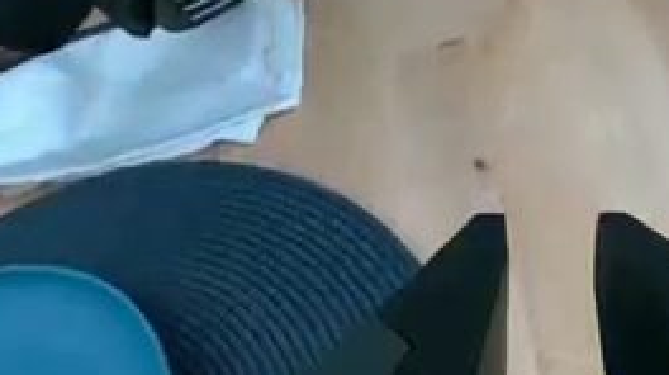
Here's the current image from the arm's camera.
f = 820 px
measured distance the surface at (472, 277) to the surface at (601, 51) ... 333 millimeters
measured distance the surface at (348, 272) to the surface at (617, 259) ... 267 millimeters
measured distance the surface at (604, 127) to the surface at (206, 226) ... 193 millimeters
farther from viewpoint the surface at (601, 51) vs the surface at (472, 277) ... the surface at (601, 51)
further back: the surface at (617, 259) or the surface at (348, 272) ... the surface at (348, 272)
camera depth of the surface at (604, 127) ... 352 millimeters
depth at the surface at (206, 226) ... 407 millimeters
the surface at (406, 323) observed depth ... 74 millimeters
